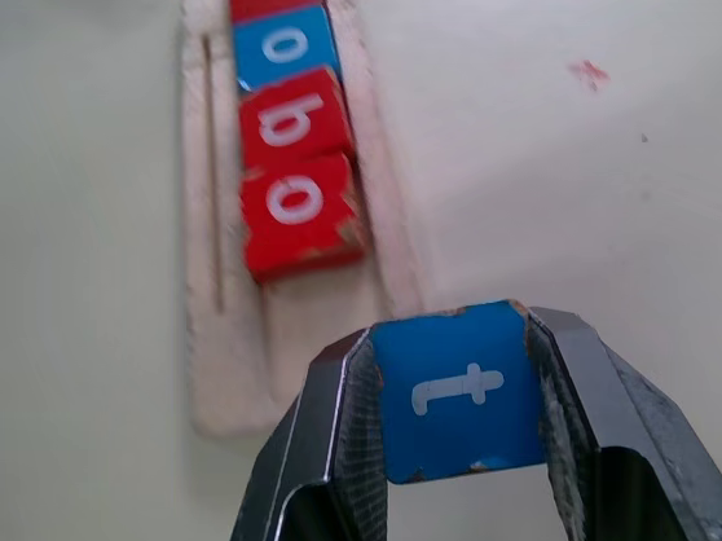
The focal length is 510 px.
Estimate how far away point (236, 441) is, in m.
0.122
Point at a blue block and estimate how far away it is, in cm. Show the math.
Position in the image: (280, 45)
Opposite edges: (236, 57), (331, 38)
Apparent size = sqrt((331 - 236)**2 + (57 - 38)**2) = 97 px
Actual size ~ 3.0 cm
Depth = focal length * actual size / apparent size = 510 * 3.0 / 97 = 15.8 cm
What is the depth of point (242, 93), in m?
0.151
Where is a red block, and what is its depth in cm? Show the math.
Position in the image: (298, 205)
Opposite edges: (249, 228), (353, 206)
Apparent size = sqrt((353 - 249)**2 + (228 - 206)**2) = 106 px
Actual size ~ 2.8 cm
Depth = focal length * actual size / apparent size = 510 * 2.8 / 106 = 13.5 cm
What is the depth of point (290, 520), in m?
0.061
